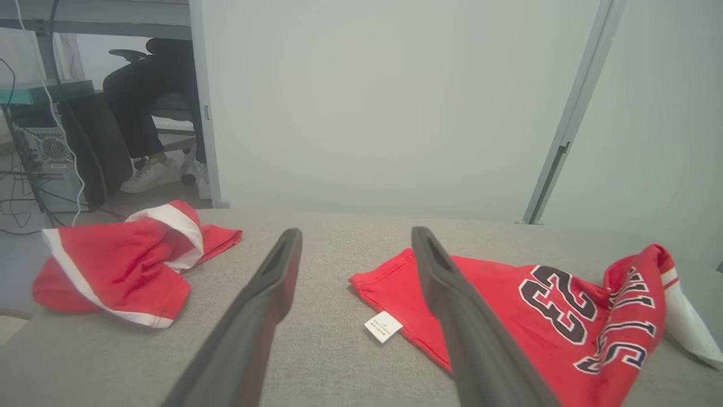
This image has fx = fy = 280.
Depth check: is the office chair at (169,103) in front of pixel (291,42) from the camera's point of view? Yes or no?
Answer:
No.
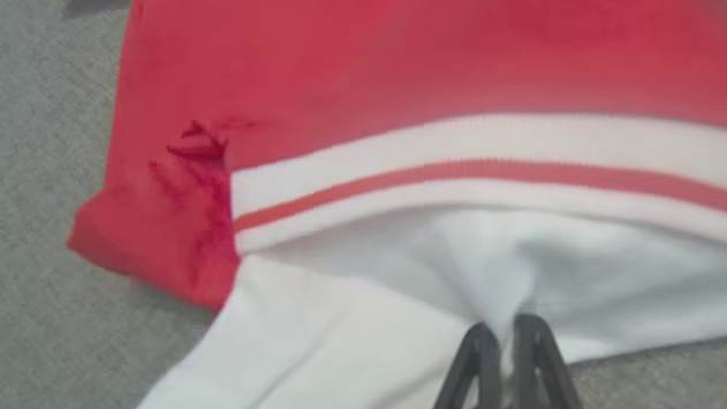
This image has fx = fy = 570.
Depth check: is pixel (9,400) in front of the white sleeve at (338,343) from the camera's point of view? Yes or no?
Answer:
No.
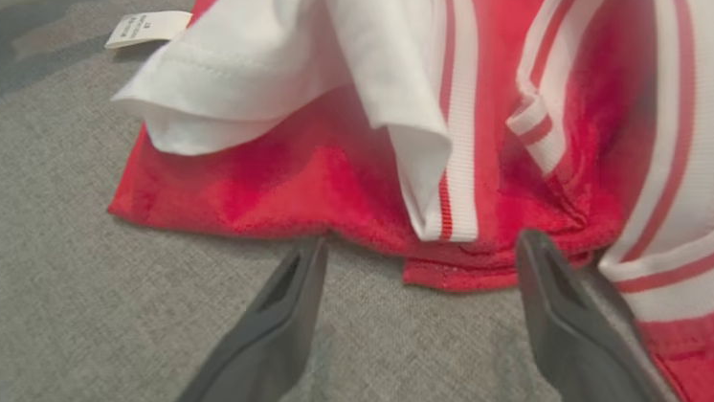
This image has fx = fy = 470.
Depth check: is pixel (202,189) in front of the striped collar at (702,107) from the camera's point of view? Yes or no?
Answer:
No.
